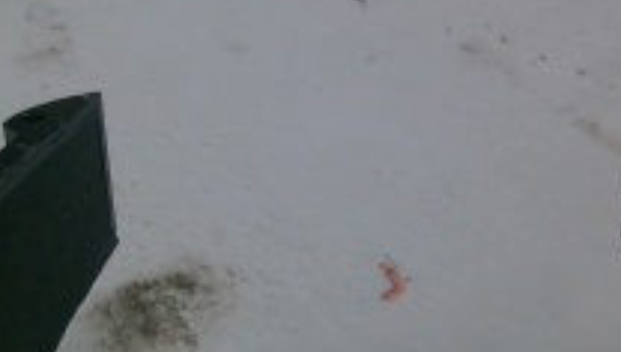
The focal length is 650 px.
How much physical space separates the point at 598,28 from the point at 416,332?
0.17 metres

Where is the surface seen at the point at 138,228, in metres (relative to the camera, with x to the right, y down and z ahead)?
(-0.043, 0.013, 0.164)

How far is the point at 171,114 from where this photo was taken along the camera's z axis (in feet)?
0.65

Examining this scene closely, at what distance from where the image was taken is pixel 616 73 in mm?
229

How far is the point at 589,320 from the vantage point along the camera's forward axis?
152 mm

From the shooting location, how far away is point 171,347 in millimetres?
140

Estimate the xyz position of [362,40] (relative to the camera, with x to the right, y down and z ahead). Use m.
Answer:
(0.019, -0.050, 0.235)

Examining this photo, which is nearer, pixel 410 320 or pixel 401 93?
pixel 410 320

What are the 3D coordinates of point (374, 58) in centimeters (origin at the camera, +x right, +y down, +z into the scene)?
(2.3, -4.2, 22.7)

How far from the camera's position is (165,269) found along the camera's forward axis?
6.11 inches

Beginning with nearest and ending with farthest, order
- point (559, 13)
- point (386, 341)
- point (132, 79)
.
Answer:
1. point (386, 341)
2. point (132, 79)
3. point (559, 13)

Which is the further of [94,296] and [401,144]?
[401,144]

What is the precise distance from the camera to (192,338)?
0.467ft

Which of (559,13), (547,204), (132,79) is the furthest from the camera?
(559,13)

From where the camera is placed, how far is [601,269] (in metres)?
0.16

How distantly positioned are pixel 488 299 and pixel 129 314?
82 millimetres

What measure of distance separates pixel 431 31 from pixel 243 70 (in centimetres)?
7.6

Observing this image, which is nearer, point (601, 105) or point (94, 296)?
point (94, 296)

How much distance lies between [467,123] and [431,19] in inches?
2.54

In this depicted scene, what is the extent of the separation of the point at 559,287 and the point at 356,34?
0.394 ft

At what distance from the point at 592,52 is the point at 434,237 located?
4.73 inches

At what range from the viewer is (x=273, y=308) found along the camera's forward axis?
0.15 metres

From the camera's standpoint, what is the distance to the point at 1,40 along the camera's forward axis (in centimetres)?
22.1
